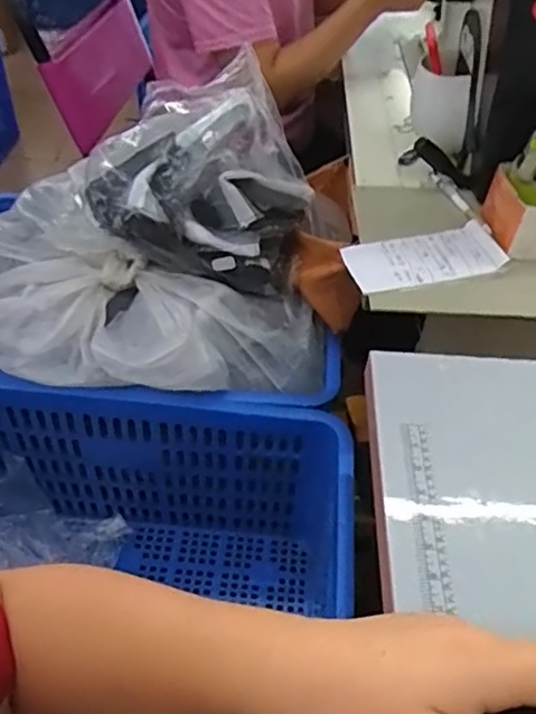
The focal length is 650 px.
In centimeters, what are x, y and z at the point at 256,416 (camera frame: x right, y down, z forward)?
(-1.4, 7.4, 79.6)

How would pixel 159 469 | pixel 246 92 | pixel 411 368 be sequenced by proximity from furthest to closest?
pixel 159 469 → pixel 246 92 → pixel 411 368

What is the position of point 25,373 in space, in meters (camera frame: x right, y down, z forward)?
(-0.289, 0.020, 0.785)

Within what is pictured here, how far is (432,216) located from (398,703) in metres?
0.748

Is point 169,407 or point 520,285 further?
point 169,407

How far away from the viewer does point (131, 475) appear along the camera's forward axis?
36.02 inches

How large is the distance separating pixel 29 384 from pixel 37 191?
289 millimetres

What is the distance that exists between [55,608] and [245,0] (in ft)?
3.097

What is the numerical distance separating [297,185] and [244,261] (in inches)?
4.79

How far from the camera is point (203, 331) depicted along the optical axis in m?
0.820

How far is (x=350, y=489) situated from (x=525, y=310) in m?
0.281

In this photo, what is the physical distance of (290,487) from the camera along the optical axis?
92.4 centimetres

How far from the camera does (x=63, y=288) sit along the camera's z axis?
823mm

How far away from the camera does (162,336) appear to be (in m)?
0.788

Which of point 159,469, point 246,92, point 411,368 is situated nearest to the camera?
point 411,368

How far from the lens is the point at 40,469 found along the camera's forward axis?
905 mm

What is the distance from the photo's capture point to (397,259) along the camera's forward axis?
0.738 meters

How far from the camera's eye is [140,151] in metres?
0.803

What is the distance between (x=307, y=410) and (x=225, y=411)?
10.1 cm

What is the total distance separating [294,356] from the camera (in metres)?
0.825

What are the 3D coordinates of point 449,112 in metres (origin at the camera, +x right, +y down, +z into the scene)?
(0.241, -0.325, 0.860)

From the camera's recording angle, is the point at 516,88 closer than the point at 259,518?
Yes
